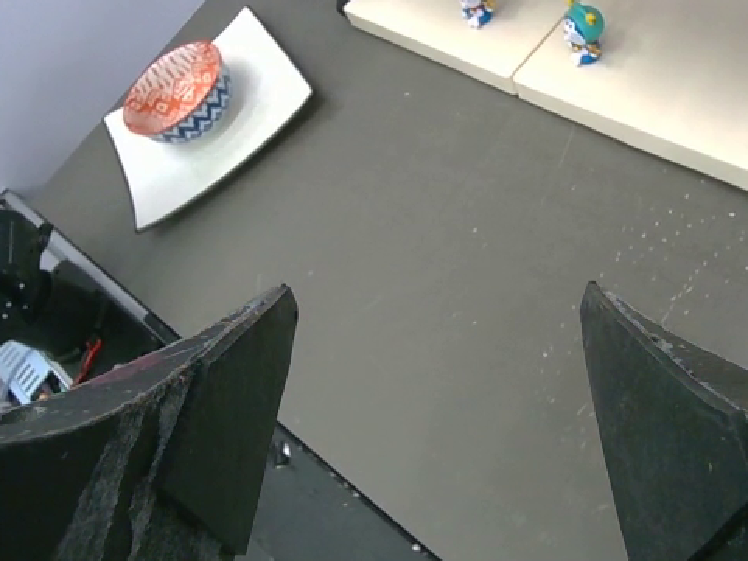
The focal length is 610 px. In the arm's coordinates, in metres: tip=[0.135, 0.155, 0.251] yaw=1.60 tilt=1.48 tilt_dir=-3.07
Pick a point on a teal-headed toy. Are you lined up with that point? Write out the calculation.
Teal-headed toy: pixel (585, 20)
Spot straight below the gripper: (604, 482)
Offset right in the image ≈ 0.038 m (measured parallel to the ground, though from here the point appears left of the landing spot)
Offset up in the image ≈ 0.286 m
Image right, in the arm's axes = (cos(yaw), sin(yaw)) = (cos(1.60), sin(1.60)) = (-0.029, 1.000)
Image up, in the arm's axes = (-sin(yaw), cos(yaw)) = (-1.000, -0.029)
Move = offset right × image right + offset up × image up = 0.038 × (-0.029, 1.000) + 0.286 × (-1.000, -0.029) = (-0.287, 0.030) m
New position = tip + move = (0.135, 0.155) + (-0.287, 0.030) = (-0.152, 0.185) m
Length of the move = √((-0.287)² + 0.030²) = 0.289 m
Lined up (within 0.02 m)? 0.289 ≥ 0.02, so no
